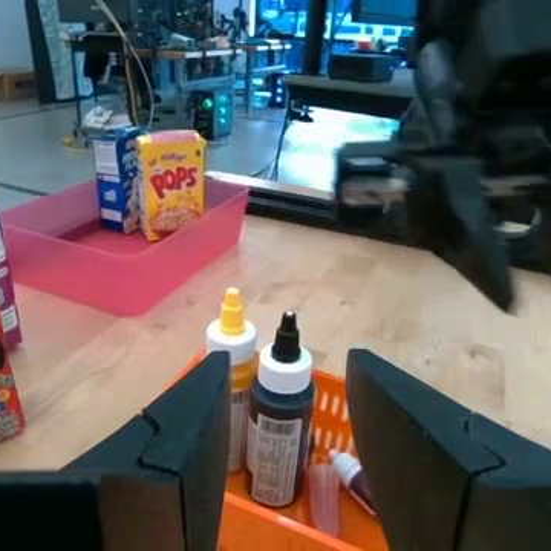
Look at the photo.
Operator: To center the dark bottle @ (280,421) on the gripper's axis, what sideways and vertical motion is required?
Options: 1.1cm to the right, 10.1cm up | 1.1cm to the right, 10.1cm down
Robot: 1.1cm to the right, 10.1cm down
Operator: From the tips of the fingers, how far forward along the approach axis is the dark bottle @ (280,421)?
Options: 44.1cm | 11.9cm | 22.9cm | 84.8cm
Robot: 11.9cm
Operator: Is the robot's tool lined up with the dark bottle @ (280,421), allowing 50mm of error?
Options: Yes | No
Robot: No
